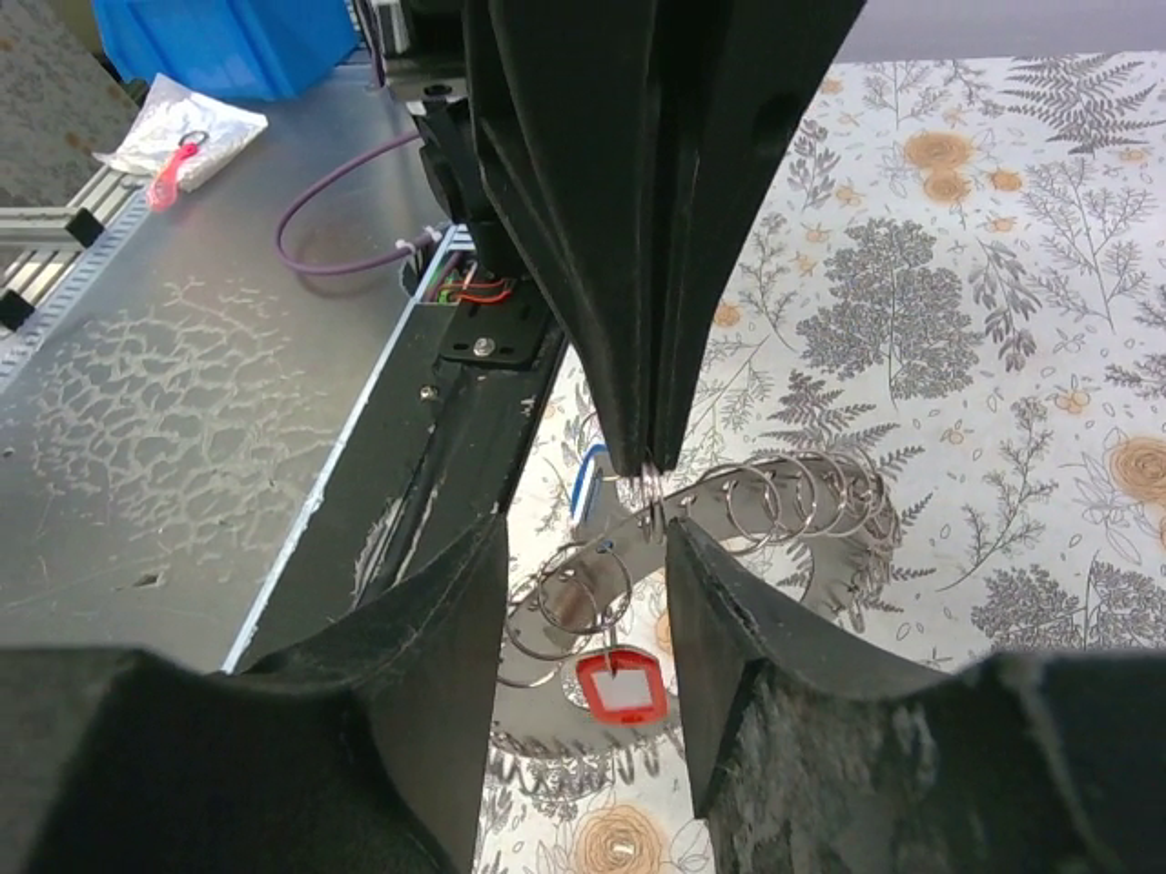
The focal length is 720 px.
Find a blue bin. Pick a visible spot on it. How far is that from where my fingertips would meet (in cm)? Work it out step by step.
Where the fingertips would meet: at (586, 534), depth ≈ 14.9 cm
Blue bin: at (232, 50), depth ≈ 70.7 cm
Ahead = object depth - fingertip depth = 70.7 - 14.9 = 55.8 cm
Right of the fingertips ≈ -35.8 cm
Down from the fingertips ≈ -41.5 cm
Total distance = √(ahead² + right² + down²) = √(55.8² + (-35.8)² + (-41.5)²) = 78.2 cm
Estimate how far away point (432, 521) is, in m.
0.431
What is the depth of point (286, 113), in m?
0.739
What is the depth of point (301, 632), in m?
0.405
